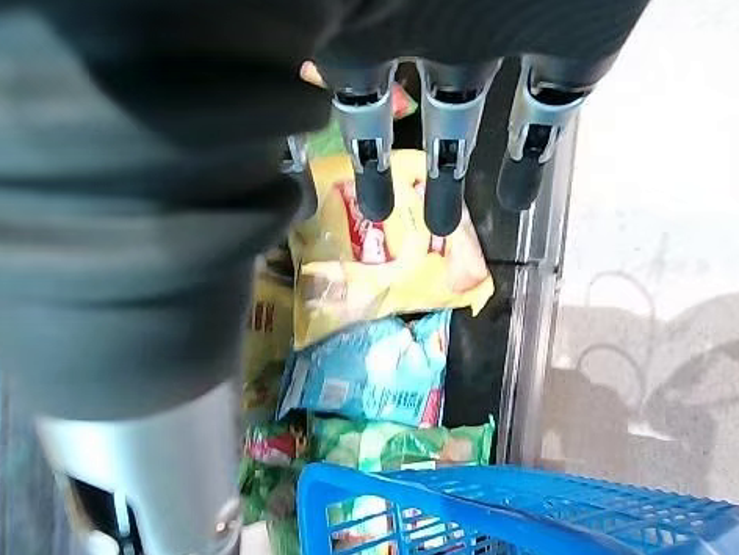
Of the point at (702, 141) and the point at (373, 345), the one in front from the camera's view is the point at (373, 345).
The depth of the point at (497, 275) is 59.9 cm.
Of the point at (475, 331) and the point at (166, 403), the more distant from the viewpoint is the point at (475, 331).
Relative to the camera, the point at (94, 478) sits at a depth of 6.4 cm.
